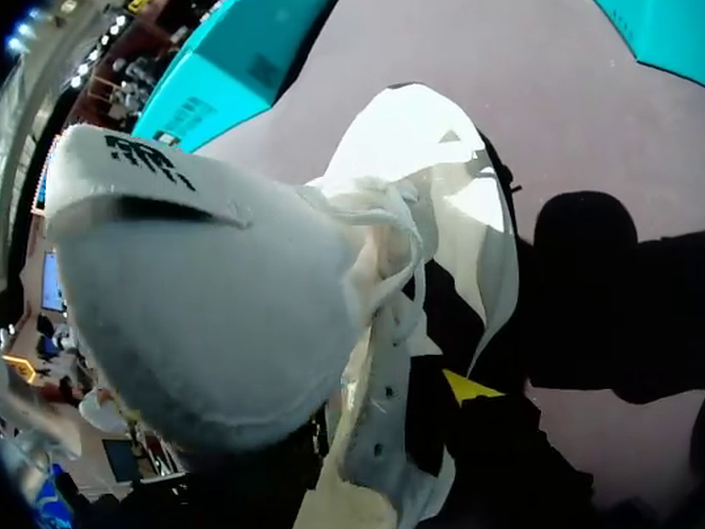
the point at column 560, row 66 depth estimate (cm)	12.8
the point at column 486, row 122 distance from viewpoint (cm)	15.9
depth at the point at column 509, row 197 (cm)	14.6
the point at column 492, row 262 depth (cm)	10.6
